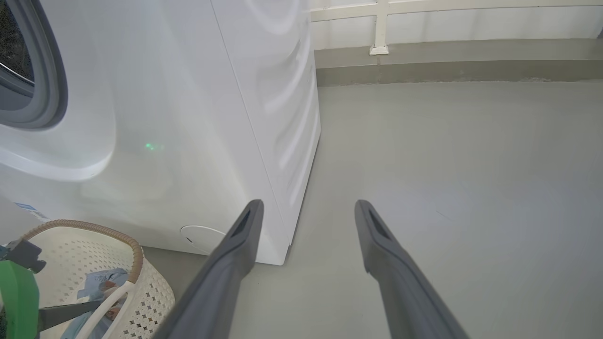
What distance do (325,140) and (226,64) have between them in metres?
0.47

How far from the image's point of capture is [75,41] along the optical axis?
18.0 cm

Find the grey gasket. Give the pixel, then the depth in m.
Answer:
(50, 80), 0.213 m

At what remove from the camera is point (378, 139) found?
61.1cm

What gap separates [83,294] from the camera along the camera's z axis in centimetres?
40.3

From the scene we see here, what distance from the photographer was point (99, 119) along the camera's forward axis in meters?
0.24

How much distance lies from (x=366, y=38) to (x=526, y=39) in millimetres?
576

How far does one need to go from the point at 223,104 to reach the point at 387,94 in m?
0.71

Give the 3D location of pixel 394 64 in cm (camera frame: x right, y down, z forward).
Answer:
(31.5, -35.3, 77.9)

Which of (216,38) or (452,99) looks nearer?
(216,38)

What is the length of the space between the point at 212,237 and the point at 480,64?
3.010 ft

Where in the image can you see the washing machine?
(188,117)

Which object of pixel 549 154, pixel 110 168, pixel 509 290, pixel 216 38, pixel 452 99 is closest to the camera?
pixel 216 38

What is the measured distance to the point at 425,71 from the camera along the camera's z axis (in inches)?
30.33

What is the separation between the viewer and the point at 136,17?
141 mm

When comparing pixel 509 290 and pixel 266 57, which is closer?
pixel 266 57

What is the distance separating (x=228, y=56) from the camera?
19.6 centimetres

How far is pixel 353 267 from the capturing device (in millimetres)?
377

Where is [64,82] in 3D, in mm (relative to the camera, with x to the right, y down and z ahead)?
(-233, -85, 215)
